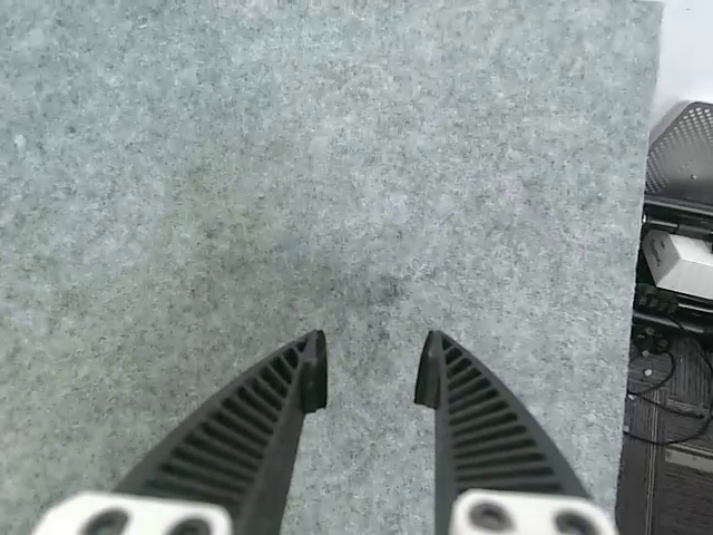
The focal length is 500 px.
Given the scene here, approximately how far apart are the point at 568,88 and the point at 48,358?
25.1 centimetres

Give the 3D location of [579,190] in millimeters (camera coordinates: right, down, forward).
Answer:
(100, -31, 222)

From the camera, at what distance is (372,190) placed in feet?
0.718

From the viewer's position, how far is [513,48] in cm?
23.7

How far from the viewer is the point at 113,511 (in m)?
0.073

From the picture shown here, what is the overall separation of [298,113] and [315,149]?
19mm

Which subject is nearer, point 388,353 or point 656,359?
point 388,353

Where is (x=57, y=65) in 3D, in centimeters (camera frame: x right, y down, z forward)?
(-12.8, -8.6, 22.2)

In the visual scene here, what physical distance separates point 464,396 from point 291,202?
0.132m

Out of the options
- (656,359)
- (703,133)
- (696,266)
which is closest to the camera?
(703,133)

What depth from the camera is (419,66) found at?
0.761ft

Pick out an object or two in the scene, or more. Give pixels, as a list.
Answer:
- white strip [682, 46]

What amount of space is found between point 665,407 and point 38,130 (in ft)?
3.513

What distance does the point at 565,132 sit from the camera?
0.228 metres

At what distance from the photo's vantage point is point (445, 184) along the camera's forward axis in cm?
22.1

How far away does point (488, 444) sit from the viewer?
9.2 cm

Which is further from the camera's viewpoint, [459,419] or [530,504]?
[459,419]

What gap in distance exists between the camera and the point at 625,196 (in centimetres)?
22.2
